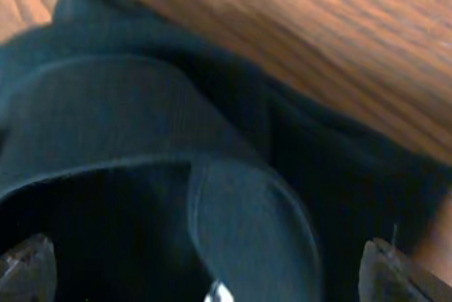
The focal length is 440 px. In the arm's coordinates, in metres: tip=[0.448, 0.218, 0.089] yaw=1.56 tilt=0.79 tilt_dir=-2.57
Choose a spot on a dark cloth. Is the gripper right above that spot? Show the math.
Dark cloth: pixel (129, 146)
Spot straight below the gripper: (292, 249)
Offset right in the image ≈ -0.032 m
Offset up in the image ≈ 0.031 m
Image right, in the arm's axes = (cos(yaw), sin(yaw)) = (cos(1.56), sin(1.56)) = (0.011, 1.000)
Image up, in the arm's axes = (-sin(yaw), cos(yaw)) = (-1.000, 0.011)
Move = offset right × image right + offset up × image up = -0.032 × (0.011, 1.000) + 0.031 × (-1.000, 0.011) = (-0.031, -0.032) m
Target = tip + move = (0.448, 0.218) + (-0.031, -0.032) = (0.417, 0.186) m
Distance to move = √((-0.031)² + (-0.032)²) = 0.045 m
Lined up (within 0.02 m)? 0.045 ≥ 0.02, so no
